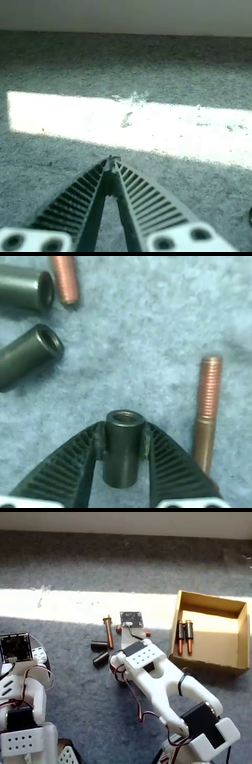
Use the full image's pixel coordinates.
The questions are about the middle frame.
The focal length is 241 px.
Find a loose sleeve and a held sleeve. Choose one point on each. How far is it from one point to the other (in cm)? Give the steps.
Loose sleeve: pixel (21, 358), depth ~ 10.2 cm
Held sleeve: pixel (122, 457), depth ~ 11.2 cm
Difference across the image ~ 6.1 cm
Depth difference = 11.2 - 10.2 = 1.0 cm
Straight-line distance = sqrt(difference across the image**2 + depth difference**2) = sqrt(6.1**2 + 1.0**2) = 6.2 cm
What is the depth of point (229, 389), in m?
0.113
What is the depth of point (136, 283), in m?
0.102
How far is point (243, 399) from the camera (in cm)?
11.4
